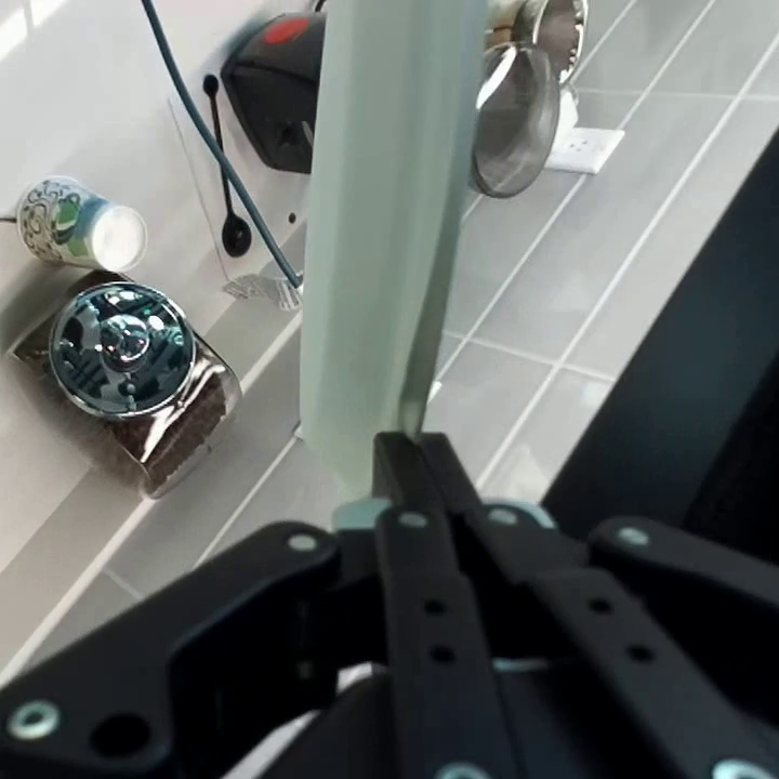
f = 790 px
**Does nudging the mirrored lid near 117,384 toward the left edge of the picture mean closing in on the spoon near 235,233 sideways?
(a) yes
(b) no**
(b) no

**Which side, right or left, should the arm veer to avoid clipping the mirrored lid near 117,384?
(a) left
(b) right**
(b) right

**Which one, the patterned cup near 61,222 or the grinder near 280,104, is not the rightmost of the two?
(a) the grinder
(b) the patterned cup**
(b) the patterned cup

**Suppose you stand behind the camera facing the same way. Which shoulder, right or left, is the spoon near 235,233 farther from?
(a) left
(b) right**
(b) right

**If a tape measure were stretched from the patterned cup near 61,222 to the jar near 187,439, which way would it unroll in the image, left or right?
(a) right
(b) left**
(a) right

